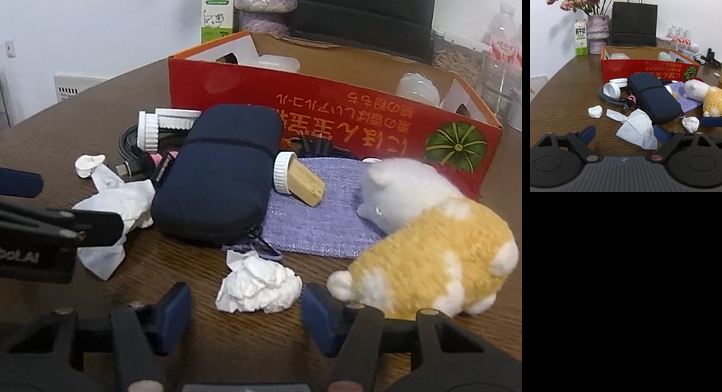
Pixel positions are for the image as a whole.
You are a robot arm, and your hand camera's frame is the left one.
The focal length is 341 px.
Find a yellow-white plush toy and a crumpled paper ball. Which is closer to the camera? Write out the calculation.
Yellow-white plush toy: at (429, 241), depth ≈ 14.4 cm
Crumpled paper ball: at (258, 287), depth ≈ 16.7 cm
Compare the depths: 14.4 < 16.7
Closer to the camera: yellow-white plush toy
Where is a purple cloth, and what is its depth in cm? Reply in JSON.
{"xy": [323, 208], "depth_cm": 24.1}
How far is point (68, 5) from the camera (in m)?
0.92
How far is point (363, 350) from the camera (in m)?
0.07
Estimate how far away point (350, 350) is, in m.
0.07
